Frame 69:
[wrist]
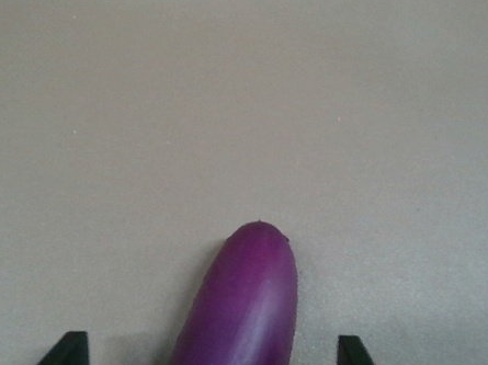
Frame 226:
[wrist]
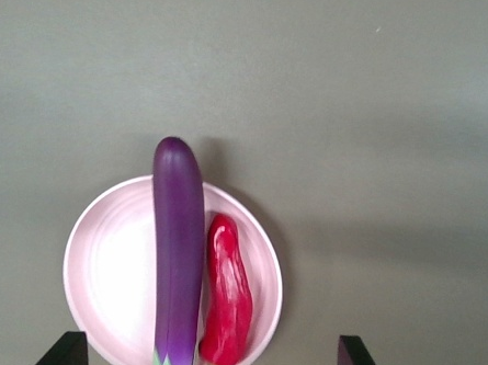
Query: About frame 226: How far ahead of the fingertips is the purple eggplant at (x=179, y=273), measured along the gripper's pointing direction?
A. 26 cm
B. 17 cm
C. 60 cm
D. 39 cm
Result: B.
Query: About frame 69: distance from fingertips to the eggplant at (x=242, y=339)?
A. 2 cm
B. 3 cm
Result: B.
